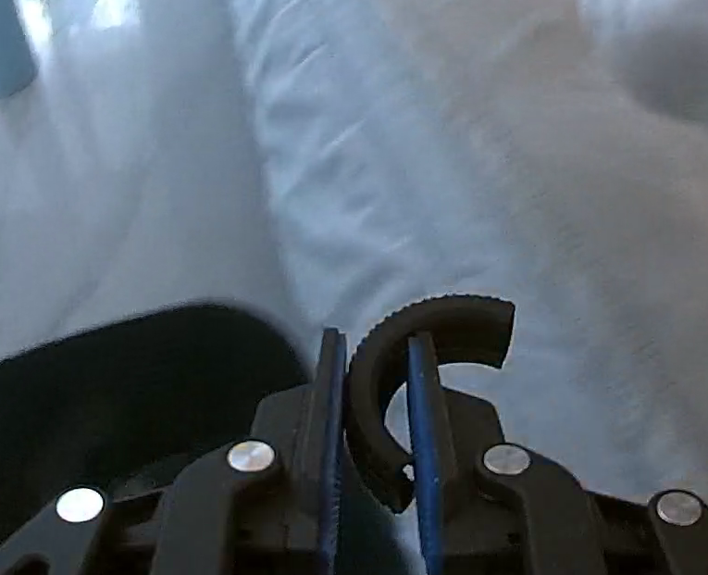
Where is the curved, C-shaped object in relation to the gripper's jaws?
Between the jaws
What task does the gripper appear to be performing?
The gripper appears to be moving a curved object near a dark container.
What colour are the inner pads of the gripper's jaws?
Blue
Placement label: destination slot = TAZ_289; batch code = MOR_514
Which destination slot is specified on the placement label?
TAZ_289
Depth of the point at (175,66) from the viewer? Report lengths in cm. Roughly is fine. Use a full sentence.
Judging by eye, the point at (175,66) is 74 cm from the camera.
